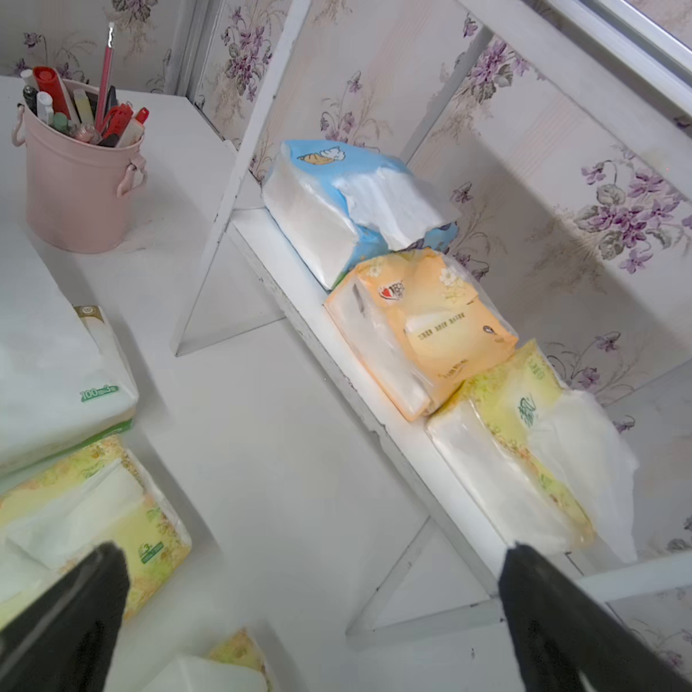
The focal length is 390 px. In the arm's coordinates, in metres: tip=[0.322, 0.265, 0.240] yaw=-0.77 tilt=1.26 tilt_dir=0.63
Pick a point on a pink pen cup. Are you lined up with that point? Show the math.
Pink pen cup: pixel (81, 185)
Spot straight below the gripper: (141, 667)
Error right in the image ≈ -0.156 m
Error up in the image ≈ 0.309 m
Image right, in the arm's axes = (cos(yaw), sin(yaw)) = (cos(-0.77), sin(-0.77)) = (0.718, -0.696)
Image up, in the arm's axes = (-sin(yaw), cos(yaw)) = (0.696, 0.718)
Move = error right × image right + error up × image up = -0.156 × (0.718, -0.696) + 0.309 × (0.696, 0.718) = (0.103, 0.330) m
Target = tip + move = (0.322, 0.265) + (0.103, 0.330) = (0.425, 0.595) m
Distance to move = √(0.103² + 0.330²) = 0.346 m
Lined up (within 0.02 m)? 0.346 ≥ 0.02, so no
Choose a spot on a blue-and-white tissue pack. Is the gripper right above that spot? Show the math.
Blue-and-white tissue pack: pixel (354, 210)
Spot straight below the gripper: (141, 667)
Error right in the image ≈ 0.039 m
Error up in the image ≈ 0.209 m
Image right, in the arm's axes = (cos(yaw), sin(yaw)) = (cos(-0.77), sin(-0.77)) = (0.718, -0.696)
Image up, in the arm's axes = (-sin(yaw), cos(yaw)) = (0.696, 0.718)
Move = error right × image right + error up × image up = 0.039 × (0.718, -0.696) + 0.209 × (0.696, 0.718) = (0.173, 0.123) m
Target = tip + move = (0.322, 0.265) + (0.173, 0.123) = (0.495, 0.388) m
Distance to move = √(0.173² + 0.123²) = 0.212 m
Lined up (within 0.02 m)? 0.212 ≥ 0.02, so no
